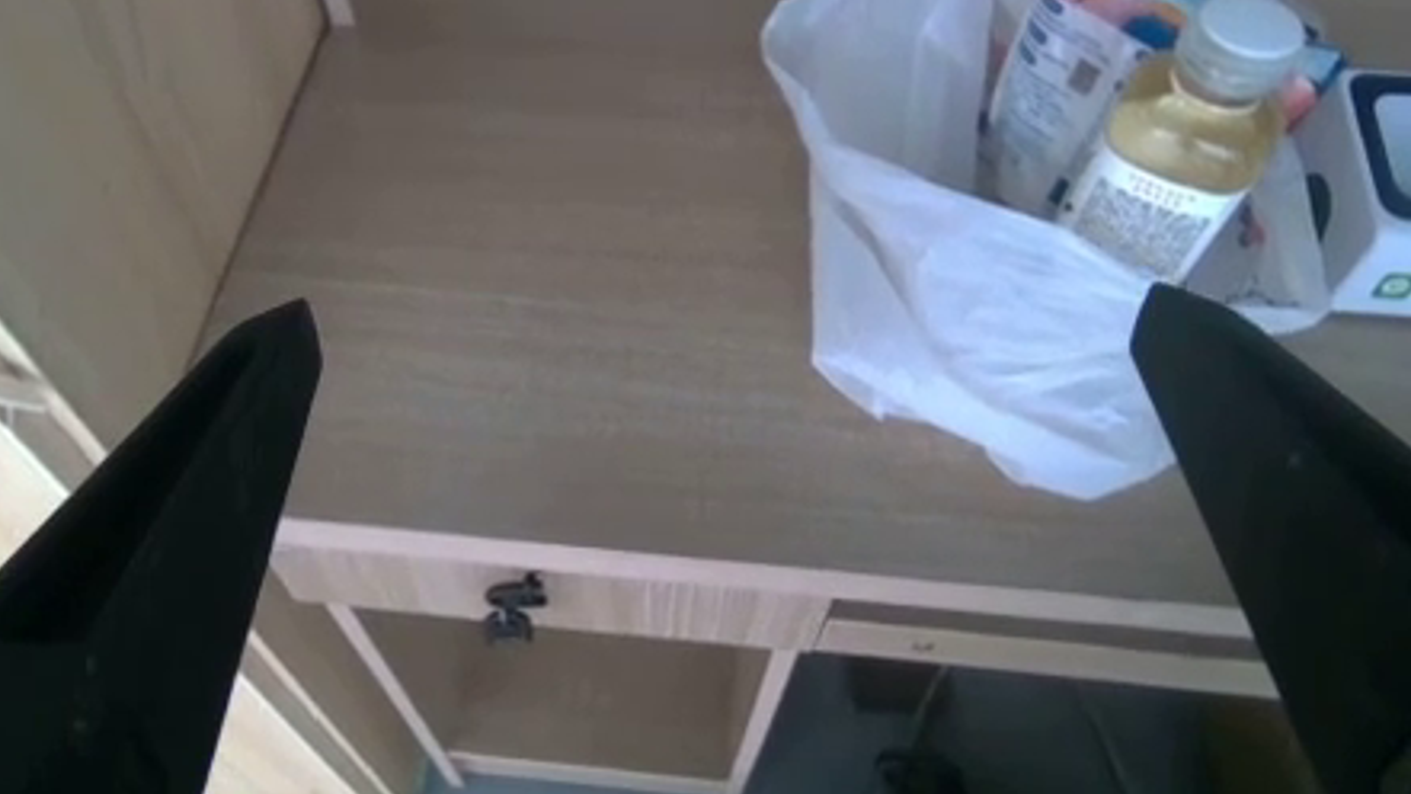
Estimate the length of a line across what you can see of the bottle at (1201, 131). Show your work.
Actual size ≈ 5.9 cm
Endpoints: (1123, 87), (1262, 167)
Size in the image = √((1262 − 1123)² + (167 − 87)²) = 160 px
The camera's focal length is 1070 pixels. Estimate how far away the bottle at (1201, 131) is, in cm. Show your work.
Depth = focal length × actual size / size in the image = 1070 × 5.9 / 160 = 39.5 cm
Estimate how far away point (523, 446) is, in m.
0.474
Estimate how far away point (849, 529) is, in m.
0.452
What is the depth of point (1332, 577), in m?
0.094
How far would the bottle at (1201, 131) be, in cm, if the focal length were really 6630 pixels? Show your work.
Depth = focal length × actual size / size in the image = 6630 × 5.9 / 160 = 244.5 cm
